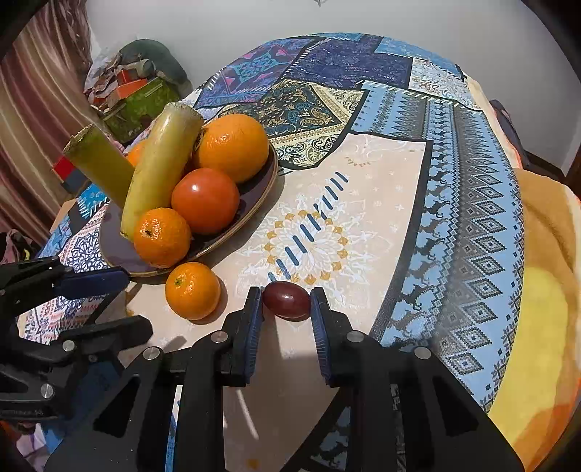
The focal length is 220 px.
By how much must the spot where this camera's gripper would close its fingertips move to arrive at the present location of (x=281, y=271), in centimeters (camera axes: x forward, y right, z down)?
(0.9, -0.2, -1.8)

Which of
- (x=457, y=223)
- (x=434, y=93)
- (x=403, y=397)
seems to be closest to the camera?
(x=403, y=397)

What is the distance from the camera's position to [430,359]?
0.06 meters

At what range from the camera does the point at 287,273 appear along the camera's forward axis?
13.7cm

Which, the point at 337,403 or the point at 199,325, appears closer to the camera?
the point at 337,403

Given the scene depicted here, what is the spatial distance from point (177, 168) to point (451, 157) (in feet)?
0.73

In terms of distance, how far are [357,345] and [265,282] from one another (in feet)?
0.25

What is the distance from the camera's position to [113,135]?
1.15 meters

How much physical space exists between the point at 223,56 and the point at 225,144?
1.43 metres

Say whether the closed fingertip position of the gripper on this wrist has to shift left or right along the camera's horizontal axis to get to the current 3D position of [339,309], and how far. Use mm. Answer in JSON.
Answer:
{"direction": "right", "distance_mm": 30}

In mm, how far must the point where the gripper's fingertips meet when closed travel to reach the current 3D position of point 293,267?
23

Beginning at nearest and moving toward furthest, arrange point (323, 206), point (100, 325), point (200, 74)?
point (100, 325)
point (323, 206)
point (200, 74)

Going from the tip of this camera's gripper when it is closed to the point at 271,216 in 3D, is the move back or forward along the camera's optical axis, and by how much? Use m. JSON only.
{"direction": "forward", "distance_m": 0.033}

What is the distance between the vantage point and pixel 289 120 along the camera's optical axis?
241mm

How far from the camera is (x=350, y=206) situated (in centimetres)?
15.6

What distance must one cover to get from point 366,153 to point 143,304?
227 mm

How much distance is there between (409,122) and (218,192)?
0.23m

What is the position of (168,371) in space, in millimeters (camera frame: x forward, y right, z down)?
(61, -40, 46)

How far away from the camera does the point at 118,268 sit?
0.407ft

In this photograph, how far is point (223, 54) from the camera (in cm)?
100.6

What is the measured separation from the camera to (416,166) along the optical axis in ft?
0.51

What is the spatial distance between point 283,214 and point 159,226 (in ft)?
0.28

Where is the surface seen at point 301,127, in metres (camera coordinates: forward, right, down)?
(0.236, 0.020, -0.130)

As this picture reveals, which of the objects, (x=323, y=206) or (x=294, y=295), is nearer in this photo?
(x=294, y=295)

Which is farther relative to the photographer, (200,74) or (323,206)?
(200,74)

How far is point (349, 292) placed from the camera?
0.398ft

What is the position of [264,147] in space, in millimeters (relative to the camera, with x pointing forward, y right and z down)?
(170, -16, -75)
